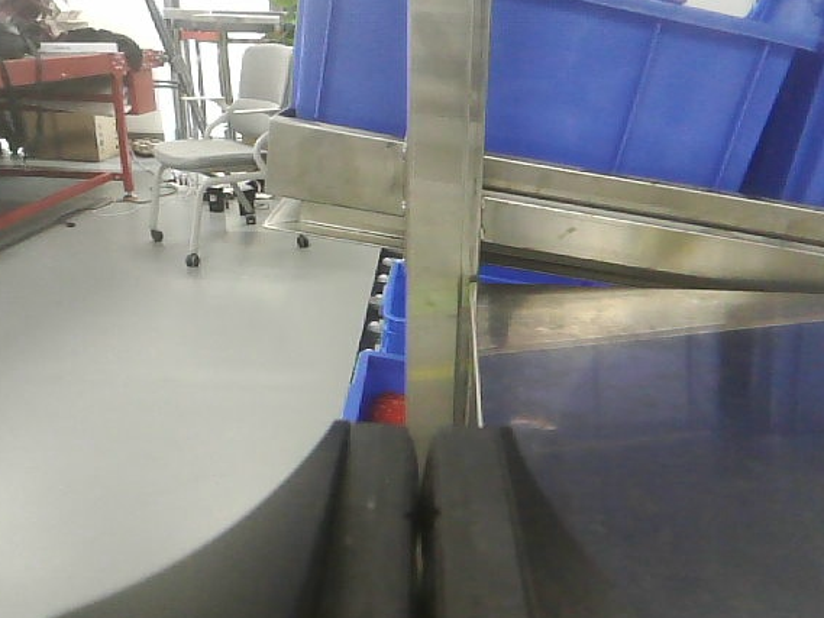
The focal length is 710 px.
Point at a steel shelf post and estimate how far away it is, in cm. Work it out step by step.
Pixel: (448, 162)
Edges: (406, 223), (480, 224)
Size in the image = √((480 − 406)² + (224 − 223)²) = 74 px
True size ≈ 6.3 cm
Depth = focal length × true size ÷ size in the image = 710 × 6.3 ÷ 74 = 60.4 cm
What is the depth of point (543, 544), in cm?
8.3
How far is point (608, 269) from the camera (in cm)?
65.3
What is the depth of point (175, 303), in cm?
243.2
